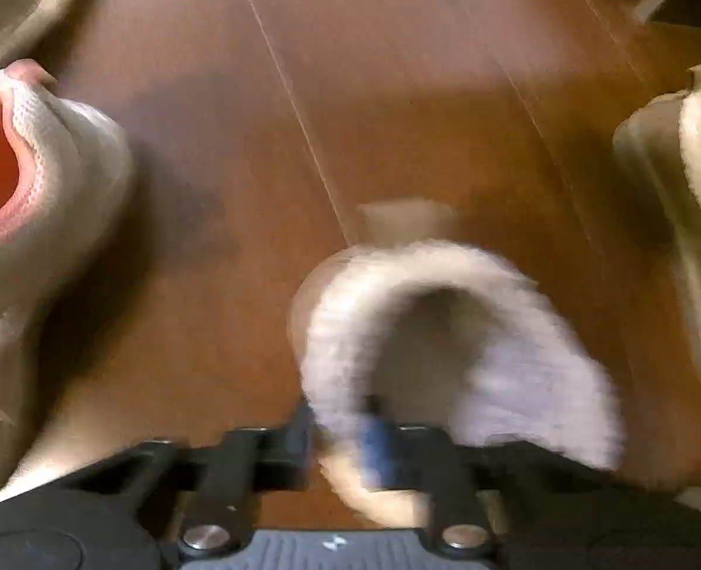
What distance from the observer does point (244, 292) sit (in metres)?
0.20

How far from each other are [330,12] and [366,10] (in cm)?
2.3

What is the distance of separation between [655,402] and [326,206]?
232 mm

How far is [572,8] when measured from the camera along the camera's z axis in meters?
0.27

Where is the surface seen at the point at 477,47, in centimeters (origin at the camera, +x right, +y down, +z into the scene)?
(8.2, -15.3, 24.7)

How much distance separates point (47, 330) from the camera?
188 millimetres

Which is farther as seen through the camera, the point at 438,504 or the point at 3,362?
the point at 3,362

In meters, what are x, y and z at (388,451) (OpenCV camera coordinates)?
(0.008, 0.037, 0.093)

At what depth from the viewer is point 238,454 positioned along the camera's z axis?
0.08 metres

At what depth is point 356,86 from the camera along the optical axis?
0.23 meters

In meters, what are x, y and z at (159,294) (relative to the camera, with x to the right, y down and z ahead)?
(-0.092, 0.004, 0.198)

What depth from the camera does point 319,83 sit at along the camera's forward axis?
0.750 ft

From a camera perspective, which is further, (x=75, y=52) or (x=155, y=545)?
(x=75, y=52)

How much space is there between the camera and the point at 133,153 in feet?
0.69

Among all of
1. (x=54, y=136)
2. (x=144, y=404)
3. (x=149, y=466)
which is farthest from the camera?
(x=144, y=404)

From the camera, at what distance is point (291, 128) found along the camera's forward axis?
22.1cm

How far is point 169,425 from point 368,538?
0.515ft

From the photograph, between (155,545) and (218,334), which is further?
(218,334)

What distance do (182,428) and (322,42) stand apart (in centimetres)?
22.5

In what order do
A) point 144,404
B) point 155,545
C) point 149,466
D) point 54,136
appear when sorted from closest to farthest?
point 155,545
point 149,466
point 54,136
point 144,404

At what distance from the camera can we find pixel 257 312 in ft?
0.67

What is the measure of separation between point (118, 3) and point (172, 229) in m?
0.19

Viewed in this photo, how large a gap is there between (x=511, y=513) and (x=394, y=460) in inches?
1.14
